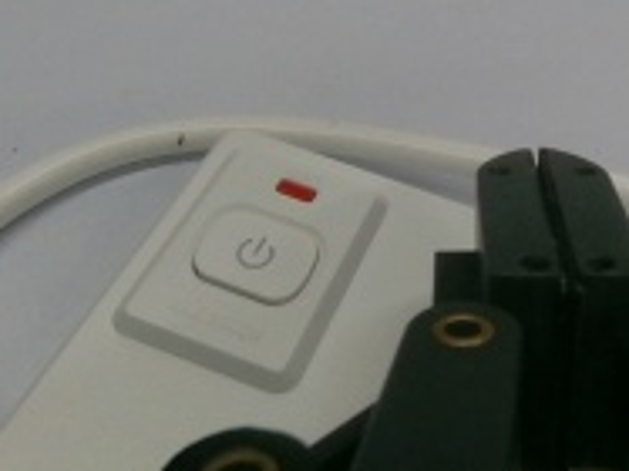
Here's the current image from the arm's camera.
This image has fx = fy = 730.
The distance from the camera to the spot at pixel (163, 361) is 0.113 m.
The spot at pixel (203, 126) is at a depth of 0.161 m.
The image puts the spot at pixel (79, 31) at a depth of 0.188 m.
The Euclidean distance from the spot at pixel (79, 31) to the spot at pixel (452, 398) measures 0.156 m.
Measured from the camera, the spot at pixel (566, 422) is 0.078 m away.
